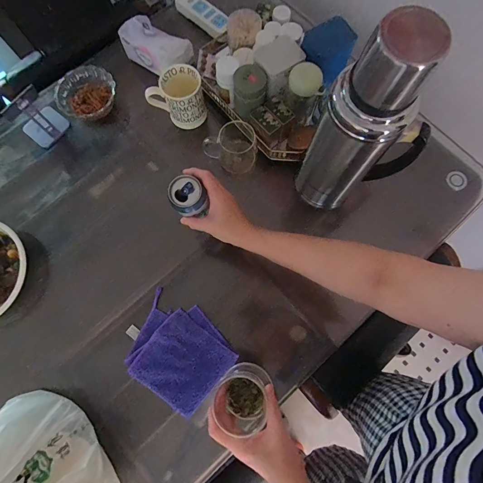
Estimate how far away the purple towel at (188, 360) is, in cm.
57.5
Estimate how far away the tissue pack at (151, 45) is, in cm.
68.9
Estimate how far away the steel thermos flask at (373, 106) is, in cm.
47.1
